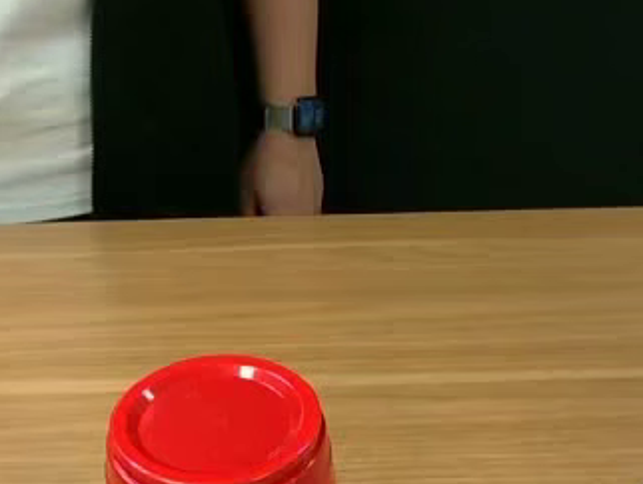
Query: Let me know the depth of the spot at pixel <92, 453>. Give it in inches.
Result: 14.8in
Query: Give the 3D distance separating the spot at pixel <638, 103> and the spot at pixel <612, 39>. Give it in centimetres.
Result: 7.9cm
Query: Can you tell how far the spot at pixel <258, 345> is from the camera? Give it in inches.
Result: 18.4in
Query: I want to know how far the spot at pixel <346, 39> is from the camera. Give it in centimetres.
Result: 78.3cm
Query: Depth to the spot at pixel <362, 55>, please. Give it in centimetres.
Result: 79.3cm
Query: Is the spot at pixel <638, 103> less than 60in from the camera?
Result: Yes
